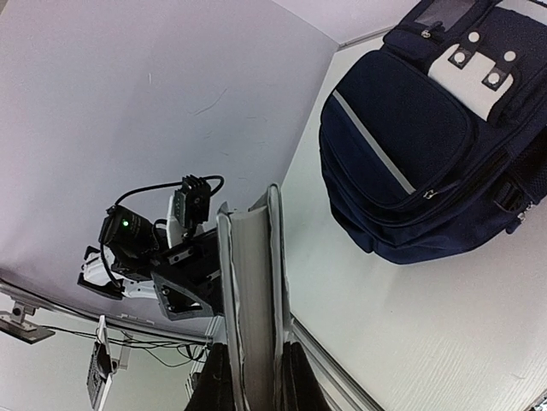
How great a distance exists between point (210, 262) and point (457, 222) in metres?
0.290

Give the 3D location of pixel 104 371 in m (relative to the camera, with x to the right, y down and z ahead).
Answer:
(-0.412, 0.417, 0.588)

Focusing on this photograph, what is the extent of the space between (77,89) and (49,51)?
143 millimetres

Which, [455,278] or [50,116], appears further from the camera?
[50,116]

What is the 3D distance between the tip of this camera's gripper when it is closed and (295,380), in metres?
0.023

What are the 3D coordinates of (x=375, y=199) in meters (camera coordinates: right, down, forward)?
(0.128, -0.007, 0.332)

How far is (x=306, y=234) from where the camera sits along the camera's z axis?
0.667 m

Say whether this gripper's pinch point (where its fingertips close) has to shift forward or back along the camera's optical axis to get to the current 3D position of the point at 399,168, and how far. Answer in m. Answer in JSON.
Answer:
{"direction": "forward", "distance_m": 0.212}

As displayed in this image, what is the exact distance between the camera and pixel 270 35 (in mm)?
767

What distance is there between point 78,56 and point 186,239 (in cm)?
62.3

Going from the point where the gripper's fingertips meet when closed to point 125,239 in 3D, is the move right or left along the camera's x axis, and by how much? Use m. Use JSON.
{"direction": "left", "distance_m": 0.180}

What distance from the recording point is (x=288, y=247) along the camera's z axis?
72.1 centimetres

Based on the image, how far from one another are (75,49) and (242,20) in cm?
46.6

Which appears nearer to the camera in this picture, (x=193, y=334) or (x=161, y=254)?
(x=161, y=254)

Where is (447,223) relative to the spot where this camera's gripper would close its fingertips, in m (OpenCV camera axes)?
(0.198, -0.033, 0.192)

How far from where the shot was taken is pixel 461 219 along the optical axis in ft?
0.906

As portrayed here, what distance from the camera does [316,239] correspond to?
629 mm

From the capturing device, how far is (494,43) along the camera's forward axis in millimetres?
225

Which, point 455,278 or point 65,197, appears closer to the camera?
point 455,278

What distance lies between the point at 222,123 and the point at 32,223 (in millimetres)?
596

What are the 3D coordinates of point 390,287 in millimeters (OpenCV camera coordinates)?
(191, 126, 420)

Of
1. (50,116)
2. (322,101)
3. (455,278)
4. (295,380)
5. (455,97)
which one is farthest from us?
(322,101)

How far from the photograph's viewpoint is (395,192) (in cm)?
30.8

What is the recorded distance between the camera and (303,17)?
779 millimetres

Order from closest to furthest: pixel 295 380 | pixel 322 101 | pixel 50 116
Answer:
pixel 295 380
pixel 50 116
pixel 322 101

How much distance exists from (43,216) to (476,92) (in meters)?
0.911

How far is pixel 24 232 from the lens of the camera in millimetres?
608
